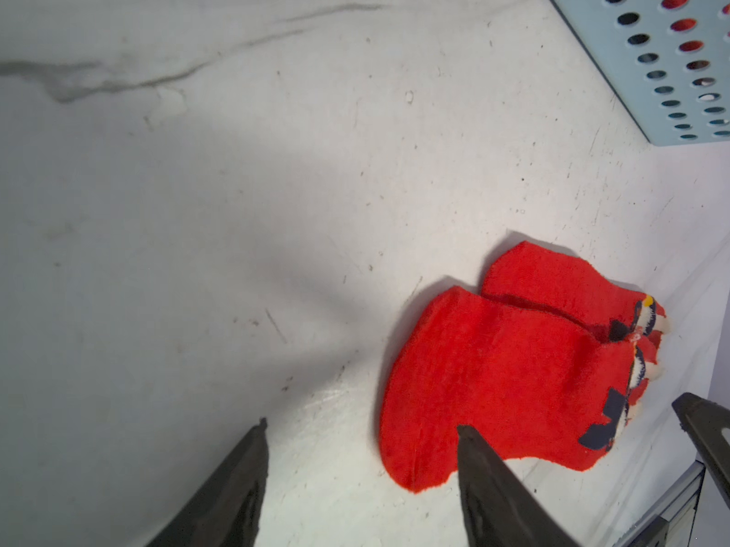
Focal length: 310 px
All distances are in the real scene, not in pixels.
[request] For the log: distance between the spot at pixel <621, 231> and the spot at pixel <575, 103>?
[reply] Around 10 cm.
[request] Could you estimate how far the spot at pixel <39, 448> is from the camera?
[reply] I'd estimate 7 cm.
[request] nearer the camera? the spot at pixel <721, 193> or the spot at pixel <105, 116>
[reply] The spot at pixel <105, 116>, by the look of it.
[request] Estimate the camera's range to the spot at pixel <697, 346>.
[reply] Around 39 cm.
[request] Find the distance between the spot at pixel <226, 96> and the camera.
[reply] 8 cm or so.
